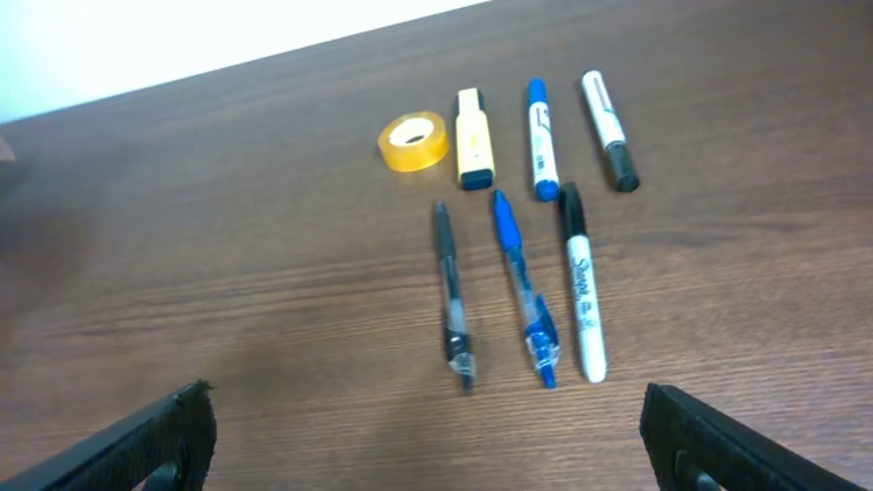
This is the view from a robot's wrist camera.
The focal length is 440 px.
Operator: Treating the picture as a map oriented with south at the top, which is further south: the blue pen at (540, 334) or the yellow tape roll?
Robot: The yellow tape roll.
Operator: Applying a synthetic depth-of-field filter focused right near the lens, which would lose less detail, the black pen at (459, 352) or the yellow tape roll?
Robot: The black pen.
